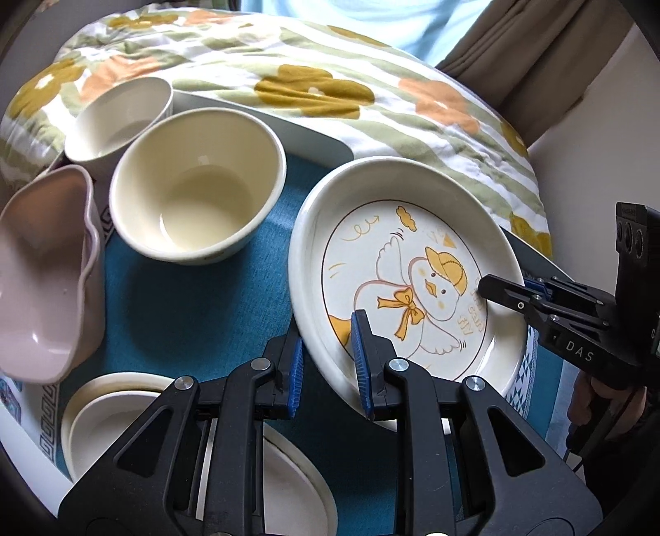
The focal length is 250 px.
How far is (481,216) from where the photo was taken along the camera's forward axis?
158 millimetres

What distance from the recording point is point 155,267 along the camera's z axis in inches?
5.66

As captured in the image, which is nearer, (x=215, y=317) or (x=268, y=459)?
(x=268, y=459)

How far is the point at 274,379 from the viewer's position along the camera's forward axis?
0.072 m

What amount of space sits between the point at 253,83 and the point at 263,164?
45.5 centimetres

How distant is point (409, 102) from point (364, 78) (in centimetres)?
13.2

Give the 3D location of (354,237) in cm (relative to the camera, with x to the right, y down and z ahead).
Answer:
(1.4, -1.0, 14.6)

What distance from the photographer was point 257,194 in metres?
0.147

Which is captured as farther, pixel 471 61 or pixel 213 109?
pixel 471 61

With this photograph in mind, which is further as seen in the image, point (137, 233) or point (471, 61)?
point (471, 61)

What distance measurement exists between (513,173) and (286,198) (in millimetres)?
727

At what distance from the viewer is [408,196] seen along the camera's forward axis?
0.544 feet

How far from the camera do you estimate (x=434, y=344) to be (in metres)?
0.135

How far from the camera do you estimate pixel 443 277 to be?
15.4 cm

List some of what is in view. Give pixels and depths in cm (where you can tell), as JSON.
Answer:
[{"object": "pink wavy bowl", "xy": [45, 276]}, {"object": "white ribbed bowl", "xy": [119, 119]}, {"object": "blue patterned mat", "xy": [173, 313], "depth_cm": 13.8}, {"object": "curtain", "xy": [536, 53]}, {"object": "duck drawing", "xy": [413, 264], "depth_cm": 15.0}, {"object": "cream bowl", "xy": [198, 185], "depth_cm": 15.4}]

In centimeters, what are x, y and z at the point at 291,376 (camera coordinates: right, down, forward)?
(-1.2, 3.8, 7.3)

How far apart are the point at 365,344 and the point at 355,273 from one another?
5.5 cm

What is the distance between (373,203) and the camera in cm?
15.8
